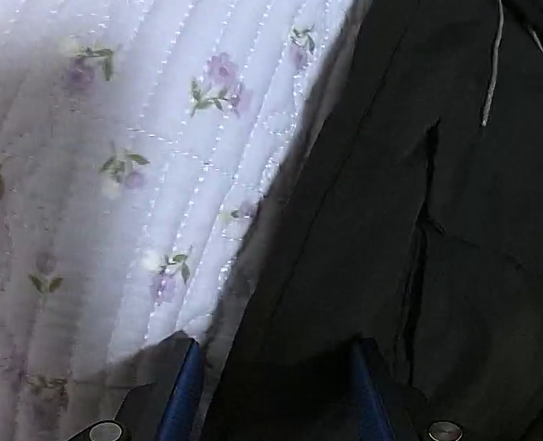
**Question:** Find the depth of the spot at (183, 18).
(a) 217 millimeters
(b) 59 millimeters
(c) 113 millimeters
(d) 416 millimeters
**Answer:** (c)

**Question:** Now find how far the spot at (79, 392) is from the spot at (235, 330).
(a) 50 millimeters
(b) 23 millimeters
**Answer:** (a)

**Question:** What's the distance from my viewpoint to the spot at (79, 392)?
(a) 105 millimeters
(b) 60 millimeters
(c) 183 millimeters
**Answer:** (a)

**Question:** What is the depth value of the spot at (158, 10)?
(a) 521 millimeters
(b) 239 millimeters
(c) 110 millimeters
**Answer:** (c)

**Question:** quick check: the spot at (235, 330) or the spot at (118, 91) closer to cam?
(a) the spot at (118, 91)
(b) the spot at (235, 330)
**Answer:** (a)

